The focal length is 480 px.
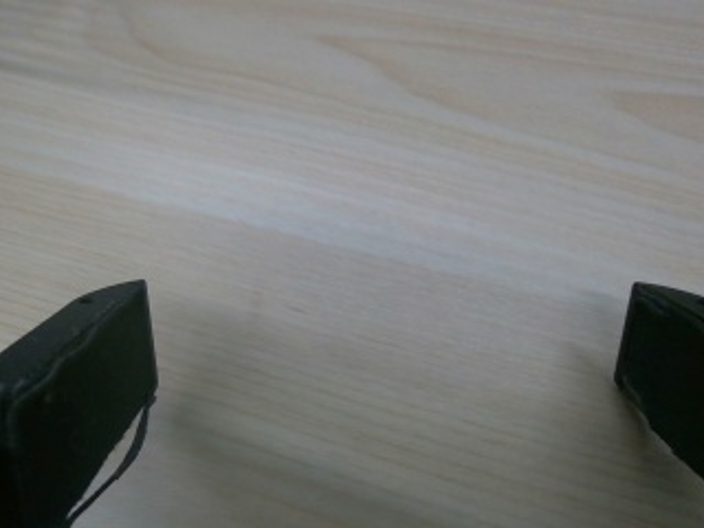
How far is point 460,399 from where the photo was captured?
0.329 feet

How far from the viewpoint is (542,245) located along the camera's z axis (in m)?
0.116

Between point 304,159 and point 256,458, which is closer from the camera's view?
point 256,458

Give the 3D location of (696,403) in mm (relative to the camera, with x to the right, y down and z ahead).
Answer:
(50, 21, 71)

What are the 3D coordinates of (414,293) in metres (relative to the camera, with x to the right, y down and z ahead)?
(0.014, 0.007, 0.111)

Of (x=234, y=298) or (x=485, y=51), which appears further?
(x=485, y=51)

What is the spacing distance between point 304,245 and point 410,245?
0.085 feet

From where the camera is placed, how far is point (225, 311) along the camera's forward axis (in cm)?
11.1

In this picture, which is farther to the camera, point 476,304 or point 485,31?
point 485,31

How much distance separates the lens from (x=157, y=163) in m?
0.131

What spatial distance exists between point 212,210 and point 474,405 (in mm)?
79

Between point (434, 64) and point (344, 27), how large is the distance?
0.033 meters

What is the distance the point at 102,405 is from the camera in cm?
6.8

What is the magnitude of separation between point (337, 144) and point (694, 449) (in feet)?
0.334

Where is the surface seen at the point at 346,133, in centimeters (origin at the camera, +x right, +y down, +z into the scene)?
(-0.2, -3.7, 13.3)

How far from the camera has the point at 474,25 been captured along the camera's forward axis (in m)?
0.152

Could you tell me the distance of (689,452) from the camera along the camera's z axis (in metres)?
0.072

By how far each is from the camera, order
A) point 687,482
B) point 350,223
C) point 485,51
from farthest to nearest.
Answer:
point 485,51 → point 350,223 → point 687,482

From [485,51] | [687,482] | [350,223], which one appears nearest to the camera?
[687,482]

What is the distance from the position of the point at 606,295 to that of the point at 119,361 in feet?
0.330

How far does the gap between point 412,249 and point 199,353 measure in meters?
0.055

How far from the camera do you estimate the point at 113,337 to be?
0.231 ft

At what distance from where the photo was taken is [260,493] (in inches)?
3.68
